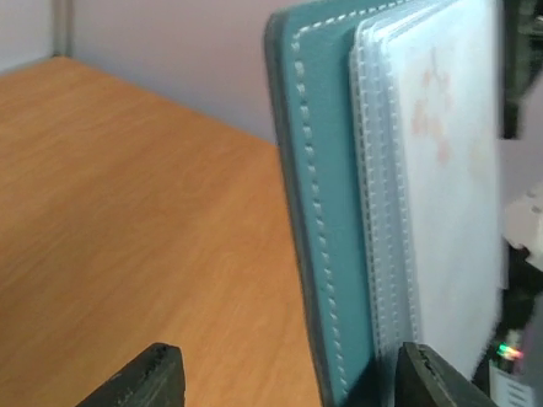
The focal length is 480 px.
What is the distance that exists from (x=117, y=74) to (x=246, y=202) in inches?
16.07

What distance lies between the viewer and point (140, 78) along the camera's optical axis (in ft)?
2.832

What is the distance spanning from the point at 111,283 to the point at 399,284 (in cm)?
44.2

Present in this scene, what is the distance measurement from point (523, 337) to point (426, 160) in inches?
22.35

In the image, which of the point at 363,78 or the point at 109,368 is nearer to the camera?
the point at 363,78

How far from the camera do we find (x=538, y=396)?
498mm

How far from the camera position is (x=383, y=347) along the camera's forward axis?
9.4 cm

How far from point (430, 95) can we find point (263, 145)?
2.311 ft

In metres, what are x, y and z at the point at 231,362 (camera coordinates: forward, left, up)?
(0.448, 0.037, -0.147)

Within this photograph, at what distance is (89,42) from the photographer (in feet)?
2.851

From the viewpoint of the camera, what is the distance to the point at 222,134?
0.782 metres

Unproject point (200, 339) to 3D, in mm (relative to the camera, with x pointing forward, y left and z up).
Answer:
(460, 67, -130)

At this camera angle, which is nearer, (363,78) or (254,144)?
(363,78)

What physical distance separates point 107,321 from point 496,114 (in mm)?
409

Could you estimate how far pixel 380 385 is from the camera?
0.308 feet

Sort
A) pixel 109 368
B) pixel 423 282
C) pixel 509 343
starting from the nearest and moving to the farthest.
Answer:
pixel 423 282, pixel 109 368, pixel 509 343

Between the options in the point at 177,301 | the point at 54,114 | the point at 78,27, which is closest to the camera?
the point at 177,301

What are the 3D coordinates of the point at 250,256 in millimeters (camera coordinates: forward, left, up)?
(570, 25, -62)

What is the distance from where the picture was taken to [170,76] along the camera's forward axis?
2.761ft

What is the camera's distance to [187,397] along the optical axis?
1.348ft

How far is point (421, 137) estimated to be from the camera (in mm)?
89

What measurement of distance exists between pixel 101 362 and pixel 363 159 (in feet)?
1.318

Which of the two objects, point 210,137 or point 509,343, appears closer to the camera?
point 509,343
